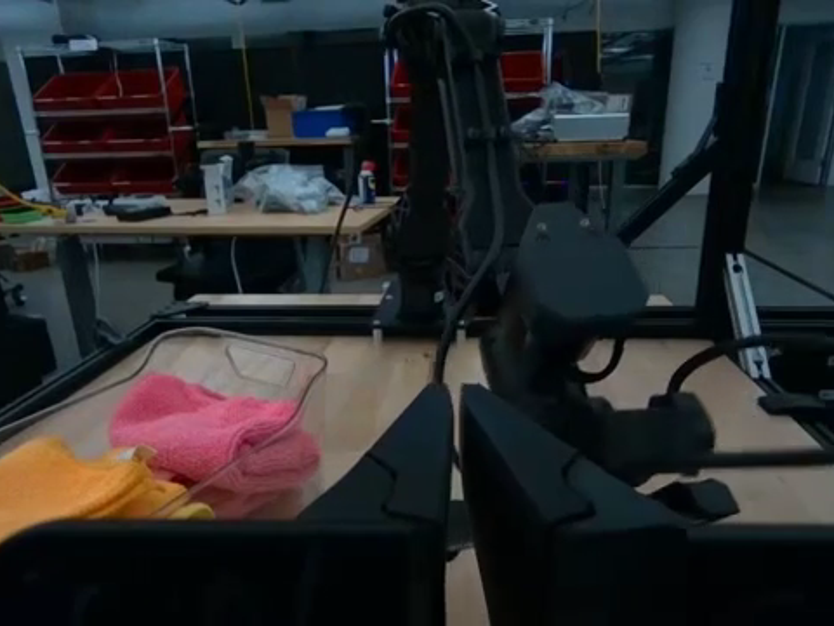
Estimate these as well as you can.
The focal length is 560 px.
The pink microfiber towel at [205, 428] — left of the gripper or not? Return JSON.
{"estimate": true}
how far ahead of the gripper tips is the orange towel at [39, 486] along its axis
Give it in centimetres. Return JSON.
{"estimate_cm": 15}
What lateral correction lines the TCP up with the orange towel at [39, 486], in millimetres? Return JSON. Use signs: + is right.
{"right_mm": -205}
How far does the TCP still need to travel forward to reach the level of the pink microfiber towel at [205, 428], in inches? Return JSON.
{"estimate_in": 9}
